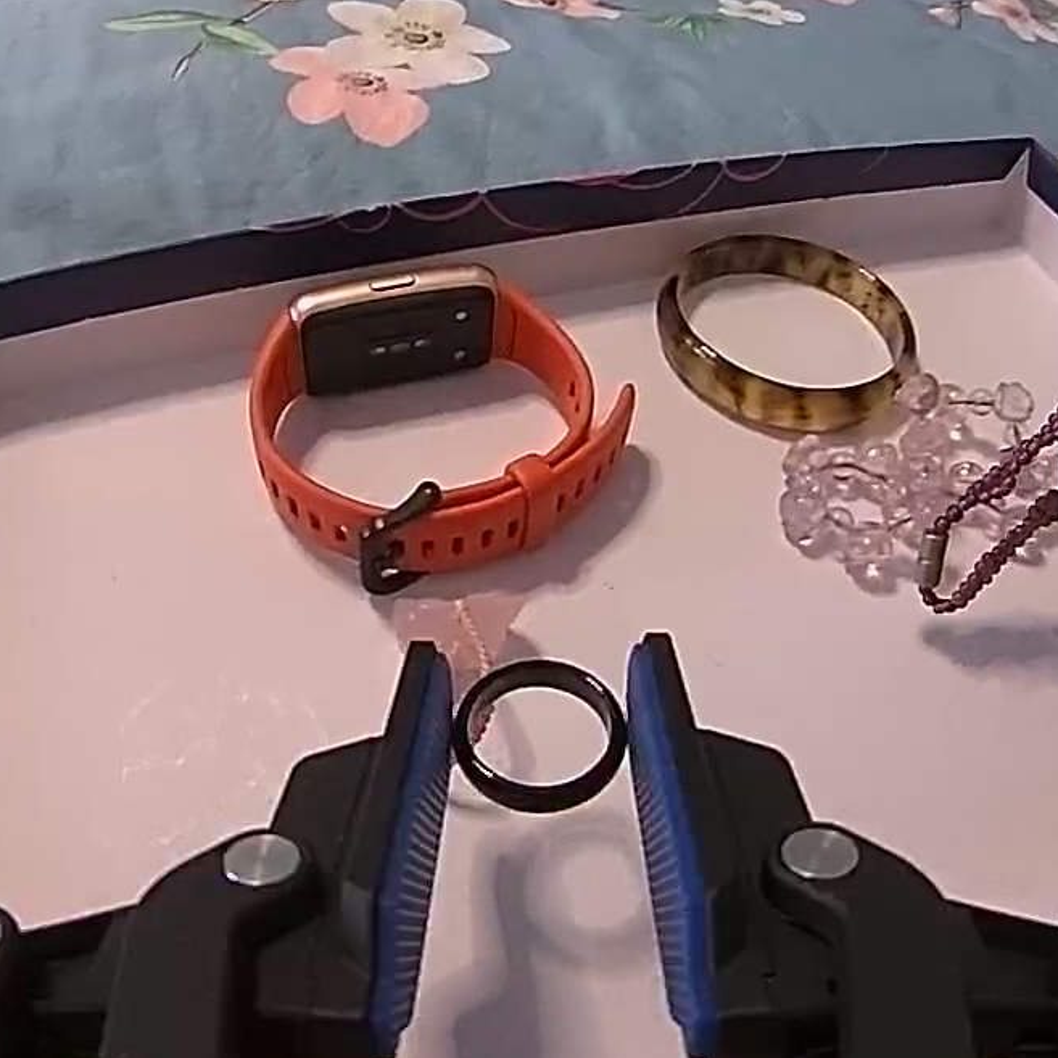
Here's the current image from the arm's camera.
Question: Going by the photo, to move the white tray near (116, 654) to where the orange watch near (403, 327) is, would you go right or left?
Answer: right

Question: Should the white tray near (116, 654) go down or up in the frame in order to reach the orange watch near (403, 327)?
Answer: up

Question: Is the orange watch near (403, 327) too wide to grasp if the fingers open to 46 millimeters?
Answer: yep

